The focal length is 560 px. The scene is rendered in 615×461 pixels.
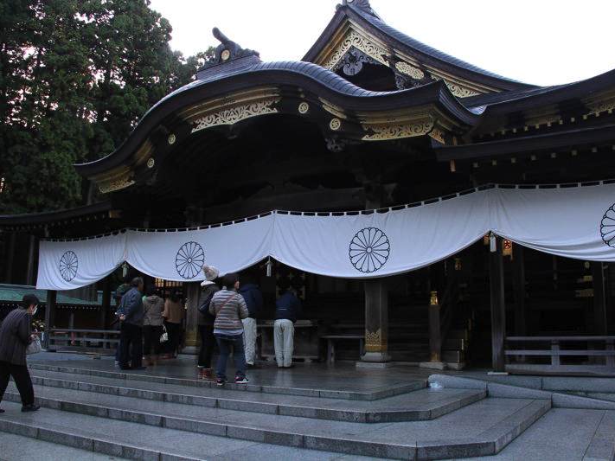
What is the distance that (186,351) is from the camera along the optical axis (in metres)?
12.4

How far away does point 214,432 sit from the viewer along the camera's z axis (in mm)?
5616

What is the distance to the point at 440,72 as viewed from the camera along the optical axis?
40.5ft

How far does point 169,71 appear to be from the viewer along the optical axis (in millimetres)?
26874

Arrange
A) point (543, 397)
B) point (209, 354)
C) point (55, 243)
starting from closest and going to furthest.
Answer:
point (543, 397) → point (209, 354) → point (55, 243)

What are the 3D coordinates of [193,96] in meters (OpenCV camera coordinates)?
(-2.25, -2.65, 11.00)

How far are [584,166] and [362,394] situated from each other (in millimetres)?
4738

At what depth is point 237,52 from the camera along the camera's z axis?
38.8ft

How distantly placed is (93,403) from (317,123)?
5934mm

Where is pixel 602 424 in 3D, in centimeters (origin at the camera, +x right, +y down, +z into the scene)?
(317, 208, 592)

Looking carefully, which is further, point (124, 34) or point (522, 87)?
point (124, 34)

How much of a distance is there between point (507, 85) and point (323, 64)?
5.19m

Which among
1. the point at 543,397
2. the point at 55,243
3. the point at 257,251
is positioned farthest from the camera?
the point at 55,243

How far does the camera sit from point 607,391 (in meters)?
7.26

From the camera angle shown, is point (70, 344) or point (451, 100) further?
point (70, 344)

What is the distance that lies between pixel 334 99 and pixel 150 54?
19.3 metres

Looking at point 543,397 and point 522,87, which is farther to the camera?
point 522,87

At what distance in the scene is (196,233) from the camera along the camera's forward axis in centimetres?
1197

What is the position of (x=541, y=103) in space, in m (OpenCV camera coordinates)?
(4.00, -2.18, 9.45)

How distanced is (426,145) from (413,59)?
397 cm

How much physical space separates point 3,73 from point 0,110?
140 cm

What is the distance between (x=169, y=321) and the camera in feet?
39.0

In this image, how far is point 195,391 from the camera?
24.4 feet
